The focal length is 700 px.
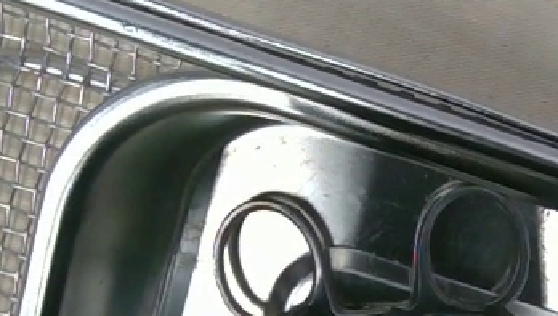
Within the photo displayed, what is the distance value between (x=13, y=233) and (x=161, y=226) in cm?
3.8

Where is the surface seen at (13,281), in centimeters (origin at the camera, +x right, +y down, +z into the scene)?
(-6.1, 3.0, 17.7)

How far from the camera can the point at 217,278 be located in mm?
162

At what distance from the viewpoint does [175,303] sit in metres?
0.166

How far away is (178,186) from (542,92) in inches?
3.24

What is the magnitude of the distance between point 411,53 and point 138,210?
6.6cm

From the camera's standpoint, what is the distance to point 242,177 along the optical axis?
0.158m

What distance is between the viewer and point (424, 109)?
0.087m

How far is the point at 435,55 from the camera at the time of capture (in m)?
0.151

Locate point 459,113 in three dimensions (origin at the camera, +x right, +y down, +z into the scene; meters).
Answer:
(0.023, -0.006, 0.086)

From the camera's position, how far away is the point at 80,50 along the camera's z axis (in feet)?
0.552

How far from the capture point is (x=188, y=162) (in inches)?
6.12

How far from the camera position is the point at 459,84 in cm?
15.1

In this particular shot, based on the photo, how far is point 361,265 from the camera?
153 mm

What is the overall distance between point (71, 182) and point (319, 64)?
0.047 m

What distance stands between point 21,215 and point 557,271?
12.4cm

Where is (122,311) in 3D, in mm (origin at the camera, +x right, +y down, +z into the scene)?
(-31, 32, 150)
